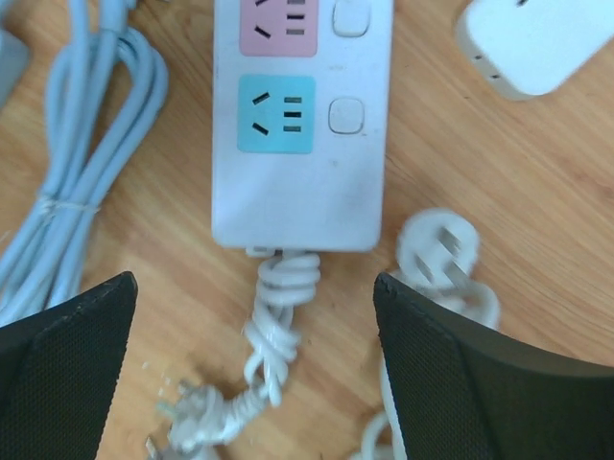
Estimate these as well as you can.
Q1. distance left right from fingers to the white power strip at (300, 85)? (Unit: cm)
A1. Just about 1.9 centimeters right.

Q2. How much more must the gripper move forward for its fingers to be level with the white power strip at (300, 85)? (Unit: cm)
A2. Looks like 8.4 centimeters.

